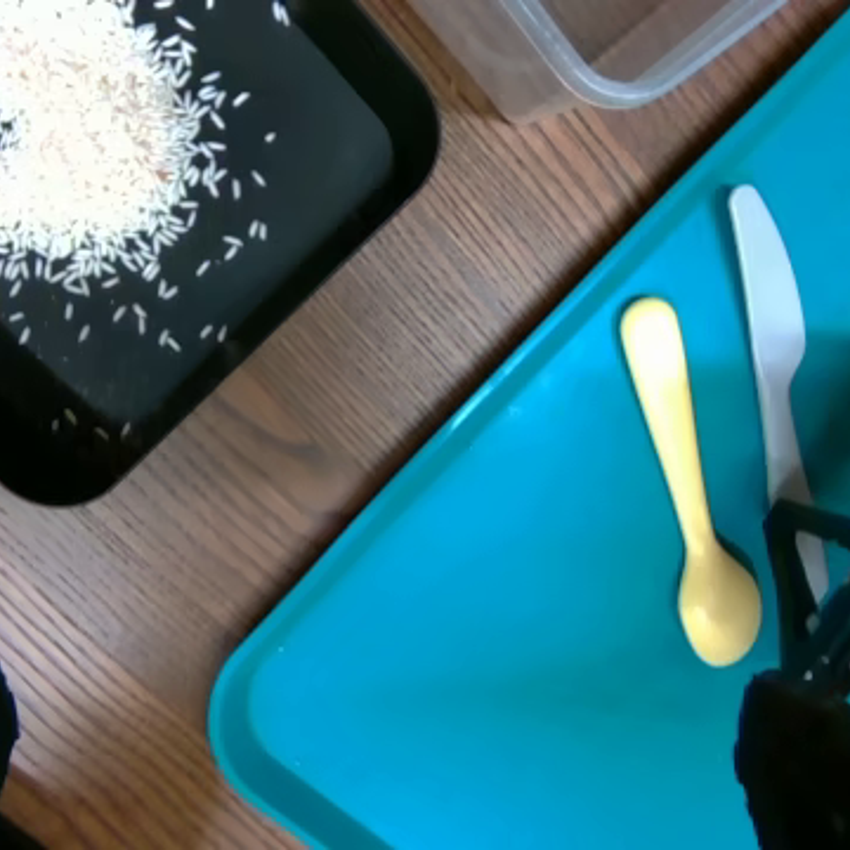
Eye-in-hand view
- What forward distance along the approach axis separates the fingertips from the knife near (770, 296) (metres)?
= 0.218
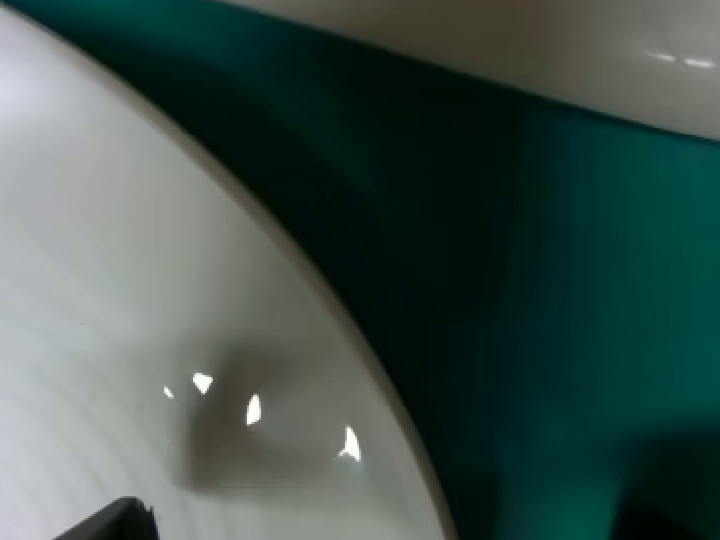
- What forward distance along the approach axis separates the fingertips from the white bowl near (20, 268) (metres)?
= 0.019
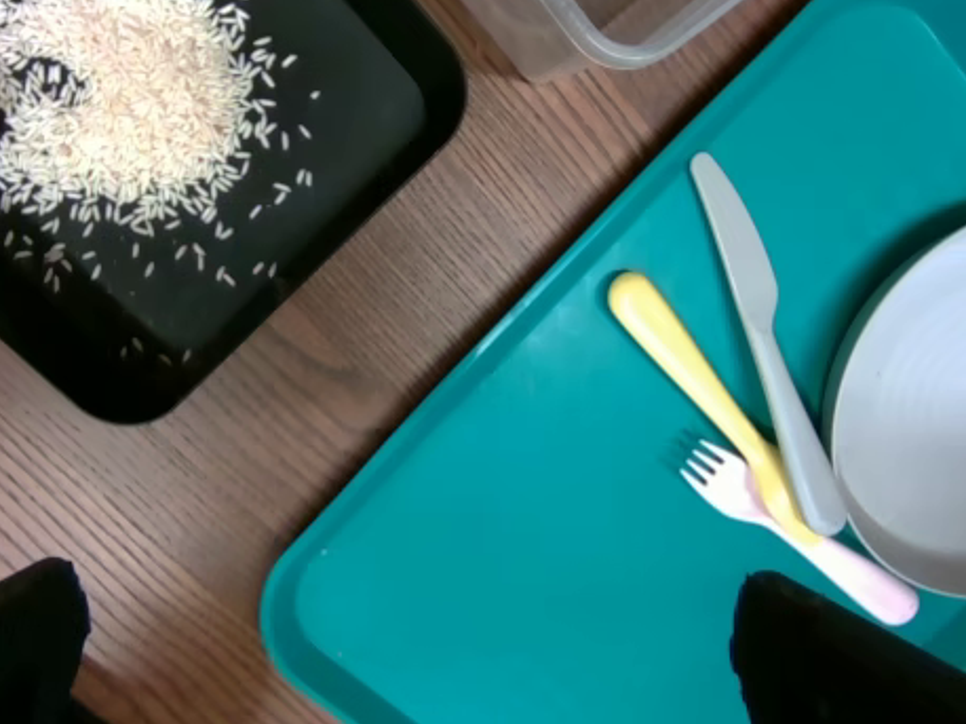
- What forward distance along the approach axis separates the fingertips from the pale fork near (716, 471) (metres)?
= 0.187
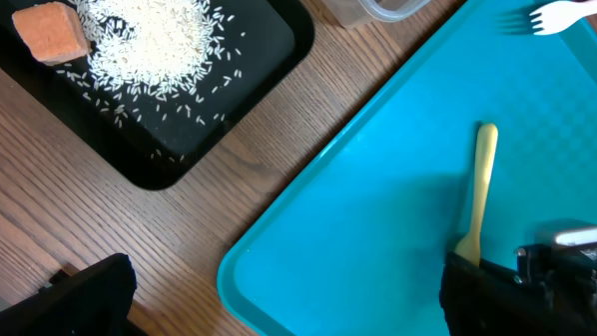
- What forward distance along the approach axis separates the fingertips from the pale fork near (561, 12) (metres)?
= 0.227
